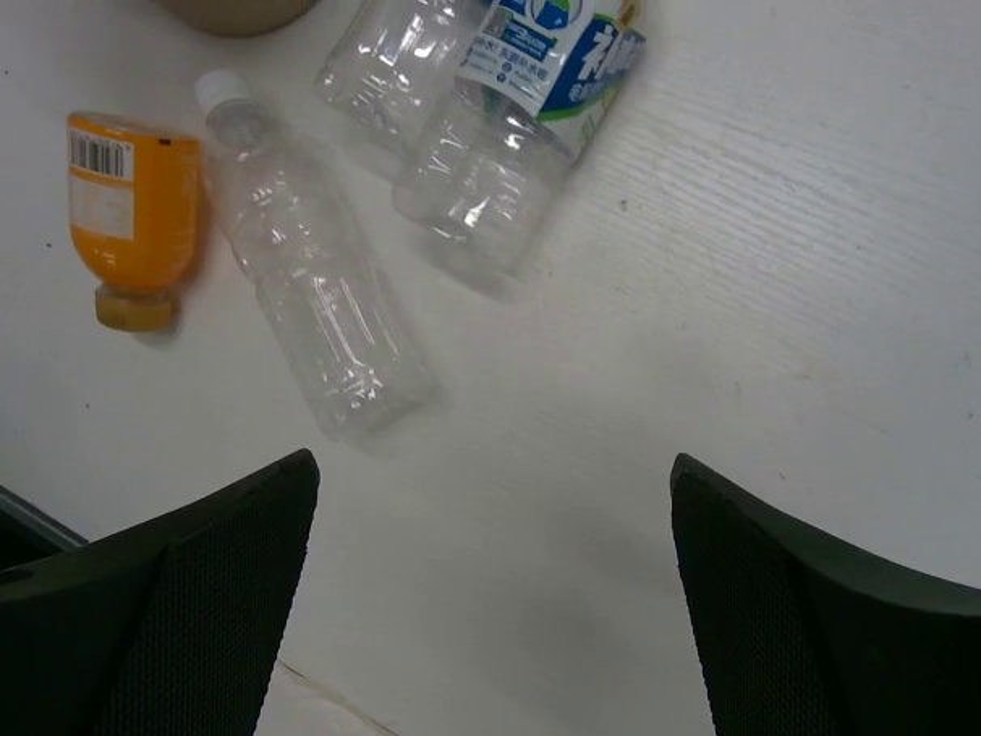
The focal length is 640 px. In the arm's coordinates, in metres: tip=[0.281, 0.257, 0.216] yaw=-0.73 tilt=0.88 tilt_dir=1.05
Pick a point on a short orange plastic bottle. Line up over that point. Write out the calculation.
Short orange plastic bottle: at (135, 173)
Spot straight below the gripper: (599, 417)
Offset right in the picture ≈ -0.236 m
Offset up in the picture ≈ 0.127 m
Picture right, in the arm's axes = (cos(yaw), sin(yaw)) = (cos(-0.73), sin(-0.73)) = (0.745, -0.667)
Picture up, in the arm's axes = (-sin(yaw), cos(yaw)) = (0.667, 0.745)
Move = offset right * picture right + offset up * picture up = -0.236 * (0.745, -0.667) + 0.127 * (0.667, 0.745) = (-0.091, 0.252) m
New position = tip + move = (0.281, 0.257) + (-0.091, 0.252) = (0.190, 0.509) m
Length of the move = sqrt((-0.091)^2 + 0.252^2) = 0.268 m
Lined up already (within 0.02 m)? 0.268 >= 0.02, so no
